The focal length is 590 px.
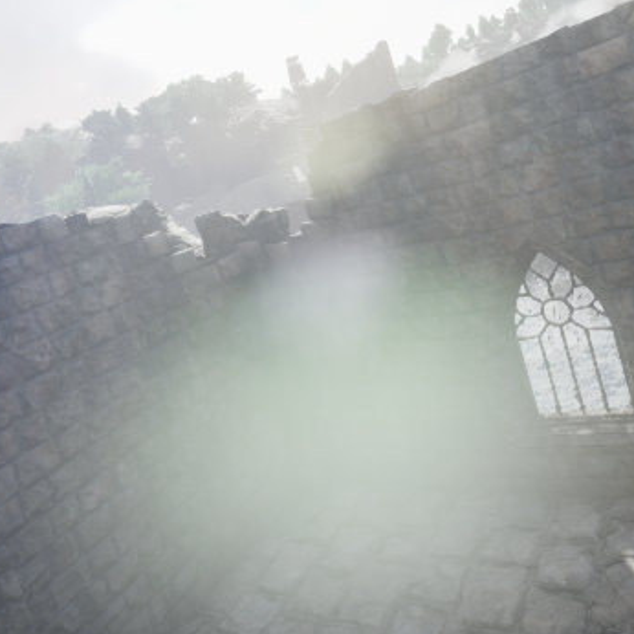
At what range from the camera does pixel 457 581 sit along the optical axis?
9.02m

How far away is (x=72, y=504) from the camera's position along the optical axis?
8.63 m

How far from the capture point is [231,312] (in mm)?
11239

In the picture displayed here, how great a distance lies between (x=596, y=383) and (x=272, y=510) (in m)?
16.8

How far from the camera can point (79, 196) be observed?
62651mm

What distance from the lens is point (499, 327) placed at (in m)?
9.42

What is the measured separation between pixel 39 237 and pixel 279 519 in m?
6.74

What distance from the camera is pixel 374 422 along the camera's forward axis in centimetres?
1145

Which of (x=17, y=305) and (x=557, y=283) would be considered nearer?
(x=17, y=305)

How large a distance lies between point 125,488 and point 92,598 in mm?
1375

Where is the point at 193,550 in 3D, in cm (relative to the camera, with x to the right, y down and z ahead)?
(-197, 360, 1024)

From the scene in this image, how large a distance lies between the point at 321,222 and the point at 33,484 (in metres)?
5.84

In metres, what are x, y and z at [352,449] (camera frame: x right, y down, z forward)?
(0.70, 2.44, 11.97)

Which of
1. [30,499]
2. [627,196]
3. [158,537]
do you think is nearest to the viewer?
[627,196]

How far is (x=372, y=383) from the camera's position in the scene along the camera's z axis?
11.2 metres

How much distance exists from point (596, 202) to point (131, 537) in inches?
324

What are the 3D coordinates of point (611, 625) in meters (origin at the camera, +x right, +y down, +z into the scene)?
(3.44, 3.49, 7.52)

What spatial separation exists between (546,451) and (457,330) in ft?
7.65

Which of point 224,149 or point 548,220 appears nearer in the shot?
point 548,220

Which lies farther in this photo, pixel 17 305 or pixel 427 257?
pixel 427 257

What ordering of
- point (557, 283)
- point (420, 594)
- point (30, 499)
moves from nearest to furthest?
1. point (30, 499)
2. point (420, 594)
3. point (557, 283)

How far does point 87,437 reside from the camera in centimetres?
882

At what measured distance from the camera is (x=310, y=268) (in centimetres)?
1105
